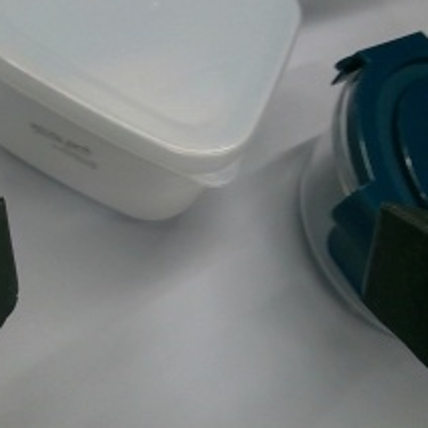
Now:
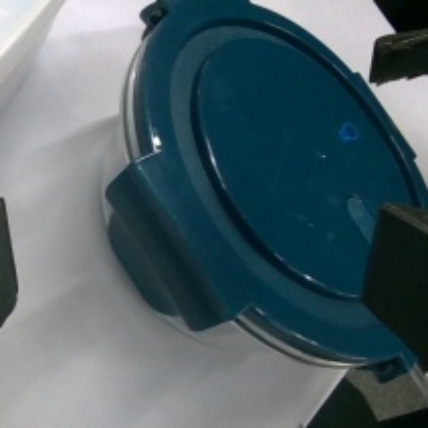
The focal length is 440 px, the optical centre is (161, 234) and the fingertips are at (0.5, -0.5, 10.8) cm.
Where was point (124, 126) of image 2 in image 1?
[337, 159]
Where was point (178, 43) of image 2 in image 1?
[377, 87]
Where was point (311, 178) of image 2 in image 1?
out of view
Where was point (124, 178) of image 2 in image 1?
[349, 203]
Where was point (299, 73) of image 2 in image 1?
out of view
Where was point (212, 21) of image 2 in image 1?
[402, 63]
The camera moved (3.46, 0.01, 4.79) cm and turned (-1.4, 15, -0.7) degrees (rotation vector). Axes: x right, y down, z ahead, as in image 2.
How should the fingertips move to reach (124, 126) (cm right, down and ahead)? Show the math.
Same point in image 1: (337, 159)
Lens distortion: small
Corrected for the turn = (337, 159) rotated by (1.4, -15, 0.7) degrees = (215, 154)
Shift in x = 215 − 124 = 91 px
Pixels from centre = 215 − 161 = 54 px
Depth = (focal length × move right − pixels from centre × move ahead) / shift = (440 × 3.46 − 54 × 4.79) / 91 = (1522.4 − 258.66) / 91 = 1263.74 / 91 = 13.9 cm
Right of the camera = (x − centre x) × depth / focal length = (124 − 161) × 13.9 / 440 = -1.2 cm
Down from the camera = (y − centre y) × depth / focal length = (126 − 234) × 13.9 / 440 = -3.4 cm
From the fingertips = (right, down, depth) − fingertips = (-1.2, -3.4, 13.9) − (0.5, -0.5, 10.8) = (-1.7, -2.9, 3.1) cm
Between the fingers? no
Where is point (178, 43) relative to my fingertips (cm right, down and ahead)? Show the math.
Same point in image 1: (377, 87)
Lens distortion: small
Corrected for the turn = (377, 87) rotated by (1.4, -15, 0.7) degrees = (250, 90)
Shift in x = 250 − 178 = 72 px
Pixels from centre = 250 − 161 = 89 px
Depth = (focal length × move right − pixels from centre × move ahead) / shift = (440 × 3.46 − 89 × 4.79) / 72 = (1522.4 − 426.31) / 72 = 1096.09 / 72 = 15.2 cm
Right of the camera = (x − centre x) × depth / focal length = (178 − 161) × 15.2 / 440 = 0.6 cm
Down from the camera = (y − centre y) × depth / focal length = (43 − 234) × 15.2 / 440 = -6.6 cm
From the fingertips = (right, down, depth) − fingertips = (0.6, -6.6, 15.2) − (0.5, -0.5, 10.8) = (0.1, -6.1, 4.4) cm
Between the fingers? no
